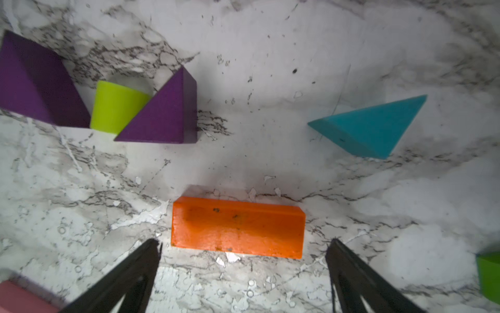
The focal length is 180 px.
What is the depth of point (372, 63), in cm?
12.4
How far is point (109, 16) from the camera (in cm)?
12.6
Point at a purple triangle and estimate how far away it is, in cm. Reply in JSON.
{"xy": [164, 123], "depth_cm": 10.1}
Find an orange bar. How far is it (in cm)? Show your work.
Position in the image: (216, 225)
Edges: (172, 220), (303, 233)
Span in pixels = sqrt((303 - 172)^2 + (233 - 220)^2) = 132 px
Real span: about 8.8 cm
Depth = focal length * real span / span in pixels = 180 * 8.8 / 132 = 12.0 cm
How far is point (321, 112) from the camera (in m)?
0.13
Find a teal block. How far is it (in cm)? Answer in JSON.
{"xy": [367, 132], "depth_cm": 9.9}
